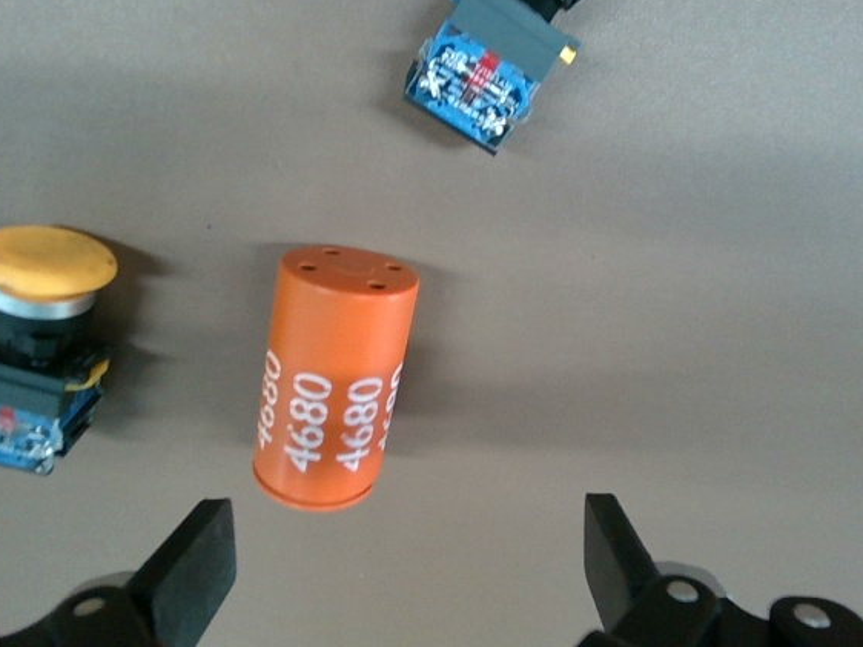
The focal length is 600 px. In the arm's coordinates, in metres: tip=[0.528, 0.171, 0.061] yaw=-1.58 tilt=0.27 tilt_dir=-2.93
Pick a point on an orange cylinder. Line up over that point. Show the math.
Orange cylinder: pixel (344, 300)
Spot straight below the gripper: (411, 381)
Gap right in the image: about -0.017 m
Gap up in the image: about 0.051 m
Image right, in the arm's axes = (cos(yaw), sin(yaw)) = (cos(-1.58), sin(-1.58)) = (-0.009, -1.000)
Image up, in the arm's axes = (-sin(yaw), cos(yaw)) = (1.000, -0.009)
Move = gap right * image right + gap up * image up = -0.017 * (-0.009, -1.000) + 0.051 * (1.000, -0.009) = (0.051, 0.017) m
Goal = tip + move = (0.528, 0.171) + (0.051, 0.017) = (0.579, 0.188) m
Distance to move = sqrt(0.051^2 + 0.017^2) = 0.054 m
Lined up to begin with (within 0.02 m)? 0.054 >= 0.02, so no
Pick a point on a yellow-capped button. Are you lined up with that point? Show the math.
Yellow-capped button: pixel (31, 262)
Spot straight below the gripper: (411, 381)
Gap right in the image: about -0.114 m
Gap up in the image: about 0.062 m
Image right, in the arm's axes = (cos(yaw), sin(yaw)) = (cos(-1.58), sin(-1.58)) = (-0.009, -1.000)
Image up, in the arm's axes = (-sin(yaw), cos(yaw)) = (1.000, -0.009)
Move = gap right * image right + gap up * image up = -0.114 * (-0.009, -1.000) + 0.062 * (1.000, -0.009) = (0.063, 0.113) m
Goal = tip + move = (0.528, 0.171) + (0.063, 0.113) = (0.591, 0.284) m
Distance to move = sqrt(0.063^2 + 0.113^2) = 0.129 m
Lined up (within 0.02 m)? 0.129 >= 0.02, so no
